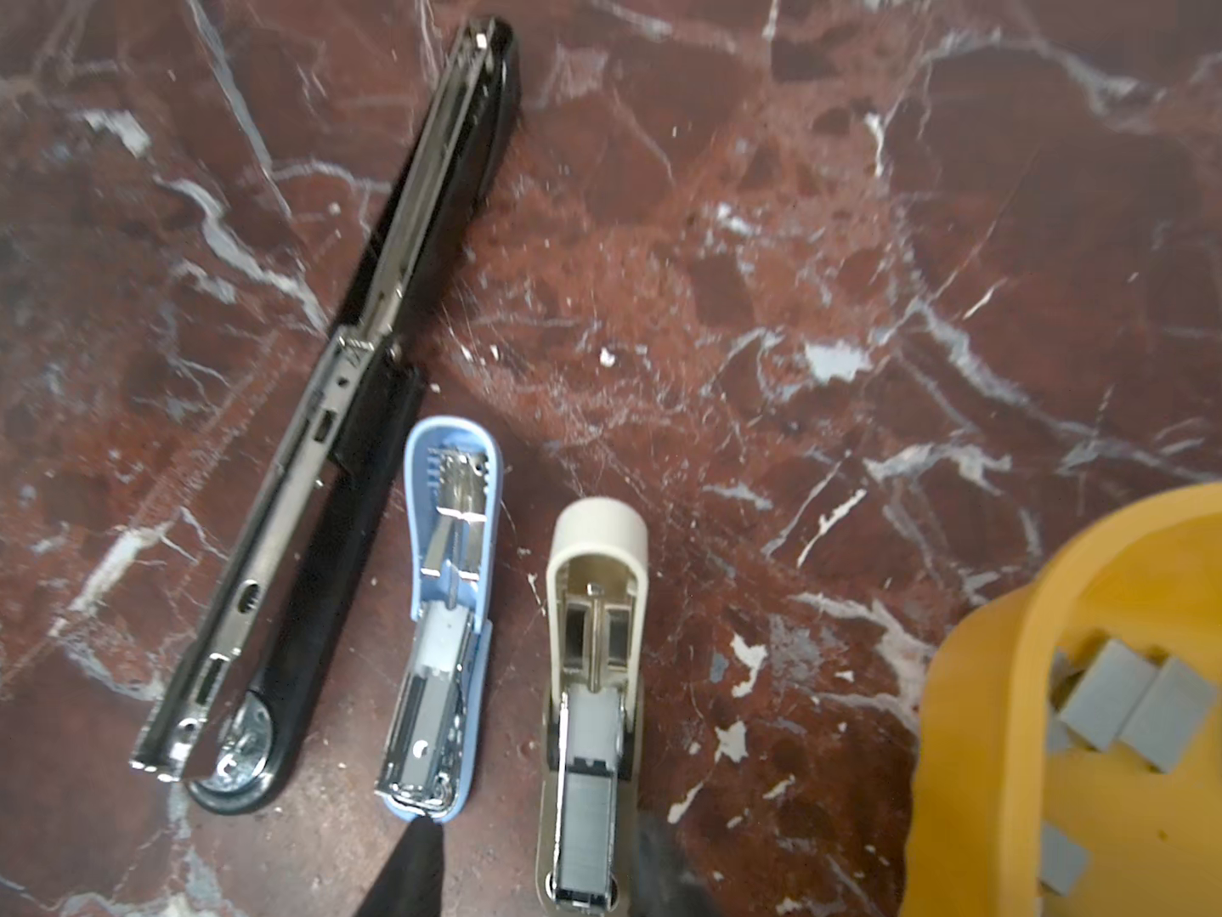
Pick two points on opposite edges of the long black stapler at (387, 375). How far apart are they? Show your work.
True span ≈ 27.7 cm
Edges: (195, 799), (519, 85)
Apparent span = sqrt((519 - 195)^2 + (799 - 85)^2) = 784 px
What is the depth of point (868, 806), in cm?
16.0
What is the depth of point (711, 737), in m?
0.17
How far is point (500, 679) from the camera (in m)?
0.18
